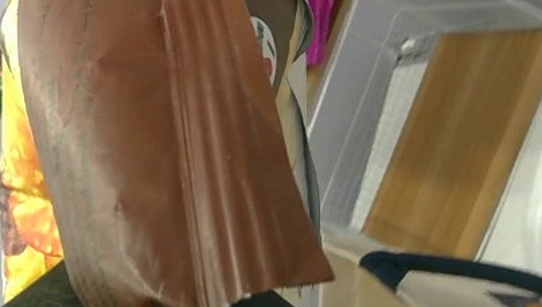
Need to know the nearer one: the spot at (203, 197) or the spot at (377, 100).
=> the spot at (203, 197)
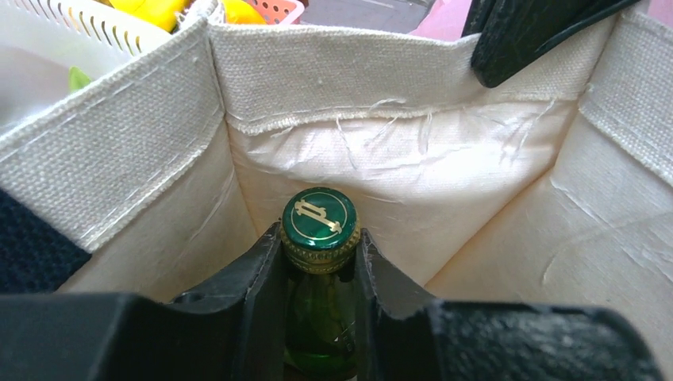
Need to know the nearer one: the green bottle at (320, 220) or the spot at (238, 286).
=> the spot at (238, 286)
